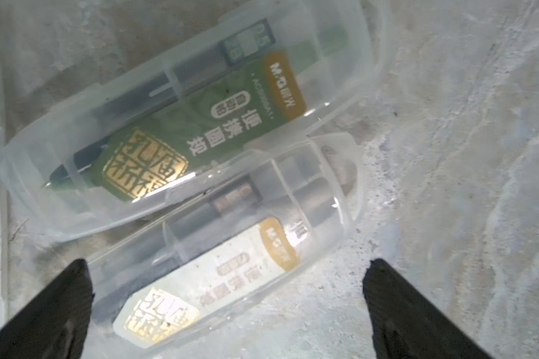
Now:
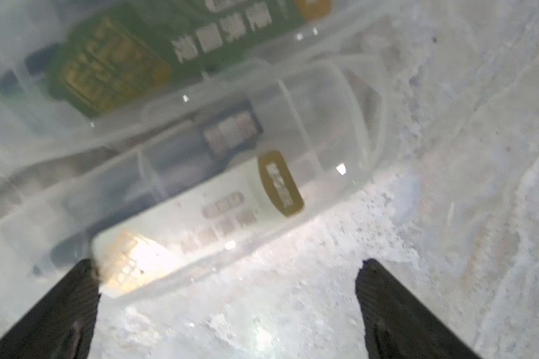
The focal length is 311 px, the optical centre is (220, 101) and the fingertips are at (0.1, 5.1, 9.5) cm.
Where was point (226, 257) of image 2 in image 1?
[239, 307]
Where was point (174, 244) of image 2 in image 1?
[195, 298]
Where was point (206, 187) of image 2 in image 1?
[219, 249]
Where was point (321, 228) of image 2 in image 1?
[319, 274]
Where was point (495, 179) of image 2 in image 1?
[464, 222]
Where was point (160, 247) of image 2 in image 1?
[182, 301]
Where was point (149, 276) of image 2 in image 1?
[174, 327]
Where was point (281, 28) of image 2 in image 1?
[269, 126]
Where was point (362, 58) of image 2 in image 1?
[336, 135]
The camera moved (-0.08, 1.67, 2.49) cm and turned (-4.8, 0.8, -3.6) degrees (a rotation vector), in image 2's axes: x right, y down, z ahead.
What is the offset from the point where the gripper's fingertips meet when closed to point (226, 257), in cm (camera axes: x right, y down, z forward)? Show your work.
Match in image 1: (239, 307)
Lens distortion: small, but non-square pixels can throw off triangulation
Estimated depth ≈ 11.7 cm
Right of the camera ≈ 0.2 cm
Down from the camera ≈ 5.5 cm
Offset = (right, down, depth) − fingertips = (0.2, 5.5, 11.7) − (0.1, 5.1, 9.5) = (0.1, 0.4, 2.2) cm
Between the fingers? no
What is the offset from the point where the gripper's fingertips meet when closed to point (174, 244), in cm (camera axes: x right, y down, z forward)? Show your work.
Match in image 1: (195, 298)
Lens distortion: small, but non-square pixels can throw off triangulation
Estimated depth ≈ 9.6 cm
Right of the camera ≈ -1.4 cm
Down from the camera ≈ 4.1 cm
Offset = (right, down, depth) − fingertips = (-1.4, 4.1, 9.6) − (0.1, 5.1, 9.5) = (-1.5, -1.0, 0.1) cm
Between the fingers? yes
